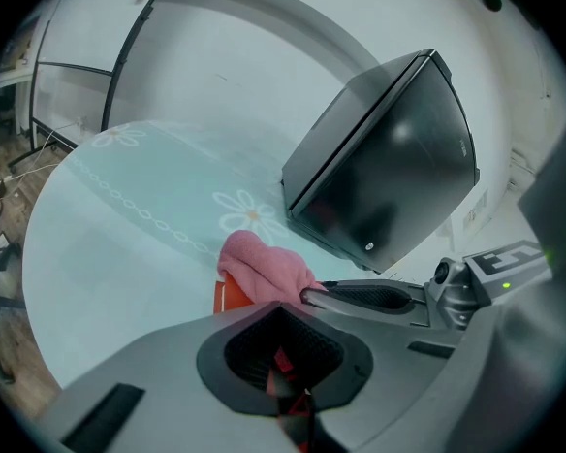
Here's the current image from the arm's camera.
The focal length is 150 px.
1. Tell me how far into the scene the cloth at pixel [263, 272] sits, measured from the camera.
The cloth at pixel [263, 272] sits about 123 millimetres away.
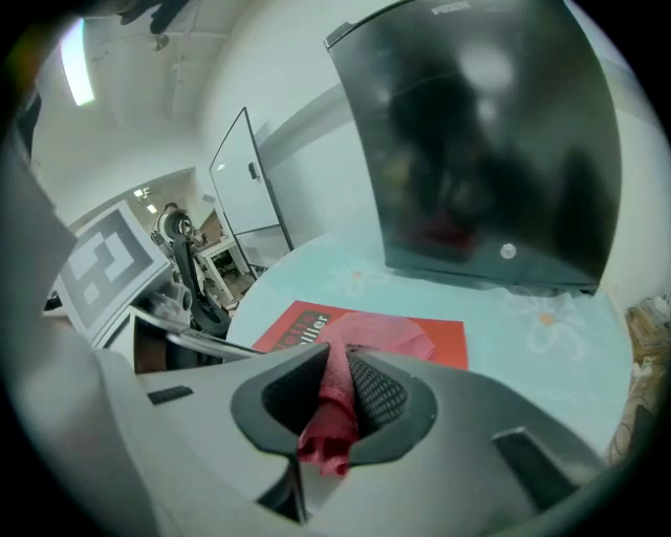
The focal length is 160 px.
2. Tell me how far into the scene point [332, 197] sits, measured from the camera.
Point [332, 197] sits about 1021 millimetres away.
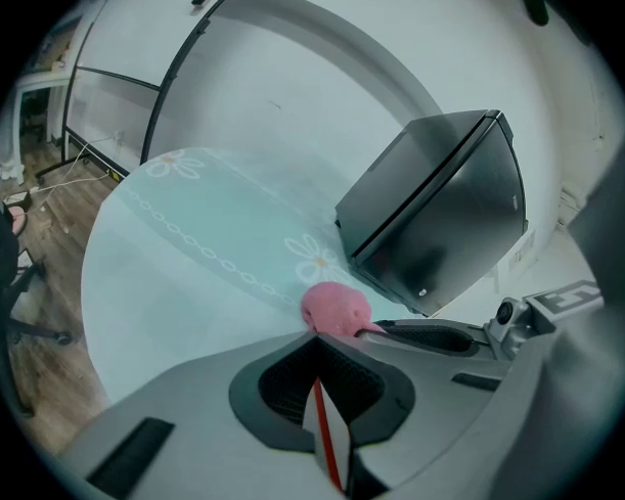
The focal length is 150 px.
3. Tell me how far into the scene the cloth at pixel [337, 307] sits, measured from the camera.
The cloth at pixel [337, 307] sits about 138 millimetres away.
